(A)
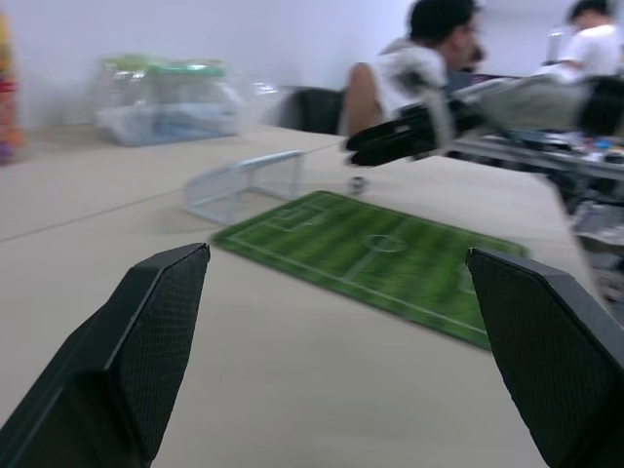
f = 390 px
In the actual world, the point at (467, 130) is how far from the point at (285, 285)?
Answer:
approx. 28.3 cm
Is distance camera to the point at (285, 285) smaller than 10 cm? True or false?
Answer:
false
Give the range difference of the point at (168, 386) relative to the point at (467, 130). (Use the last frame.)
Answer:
approx. -34.0 cm
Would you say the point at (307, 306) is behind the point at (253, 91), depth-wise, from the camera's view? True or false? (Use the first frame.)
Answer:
false
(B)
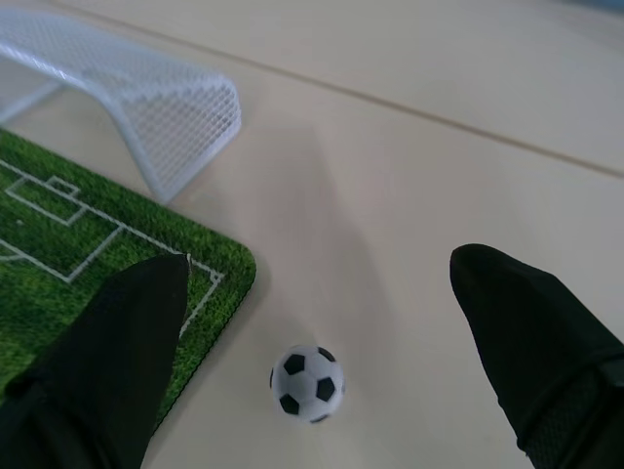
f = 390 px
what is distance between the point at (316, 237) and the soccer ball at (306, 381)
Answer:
approx. 7.4 cm
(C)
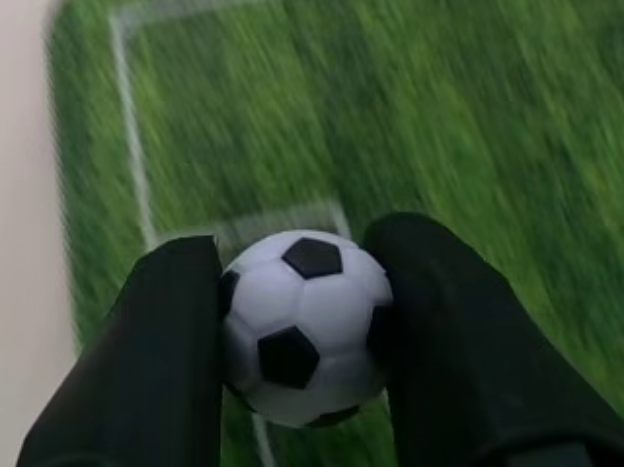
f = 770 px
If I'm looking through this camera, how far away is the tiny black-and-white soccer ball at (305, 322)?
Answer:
approx. 8.3 cm
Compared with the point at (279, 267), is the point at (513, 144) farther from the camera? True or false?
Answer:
true
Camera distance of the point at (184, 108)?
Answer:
approx. 13.8 cm
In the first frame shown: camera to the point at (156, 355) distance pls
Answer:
approx. 6.9 cm
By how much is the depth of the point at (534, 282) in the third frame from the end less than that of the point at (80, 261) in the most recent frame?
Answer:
5.0 cm
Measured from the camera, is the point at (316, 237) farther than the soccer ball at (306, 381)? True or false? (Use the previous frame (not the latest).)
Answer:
true
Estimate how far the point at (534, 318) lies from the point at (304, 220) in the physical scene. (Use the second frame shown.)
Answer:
approx. 12.3 cm
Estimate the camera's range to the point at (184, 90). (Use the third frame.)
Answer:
approx. 13.9 cm
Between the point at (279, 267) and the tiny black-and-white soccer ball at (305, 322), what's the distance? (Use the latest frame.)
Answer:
approx. 0.7 cm
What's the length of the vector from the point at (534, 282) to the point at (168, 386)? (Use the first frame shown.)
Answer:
approx. 7.3 cm
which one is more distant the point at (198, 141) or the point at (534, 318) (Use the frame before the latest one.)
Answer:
the point at (198, 141)
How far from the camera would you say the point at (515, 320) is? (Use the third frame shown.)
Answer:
approx. 7.4 cm
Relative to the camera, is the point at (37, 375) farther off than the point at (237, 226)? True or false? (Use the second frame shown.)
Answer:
false
